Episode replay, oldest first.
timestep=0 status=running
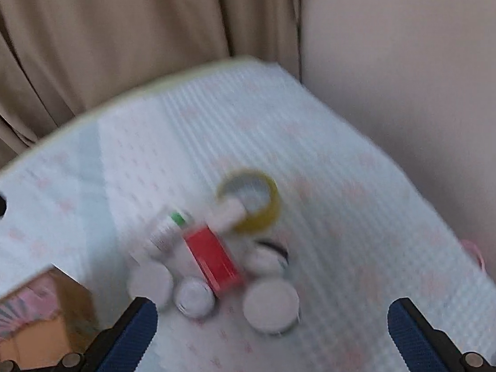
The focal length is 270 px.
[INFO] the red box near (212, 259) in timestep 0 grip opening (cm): 4.2
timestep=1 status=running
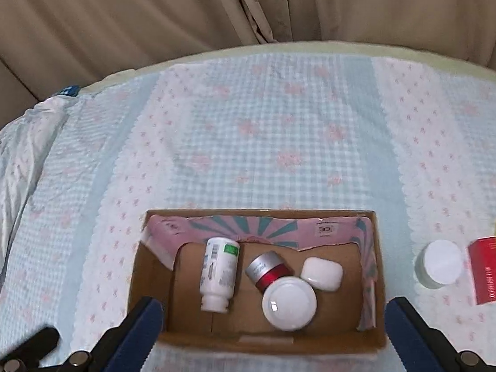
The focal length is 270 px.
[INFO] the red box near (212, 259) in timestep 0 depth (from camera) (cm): 35.8
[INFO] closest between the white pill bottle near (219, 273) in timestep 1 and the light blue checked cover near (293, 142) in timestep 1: white pill bottle
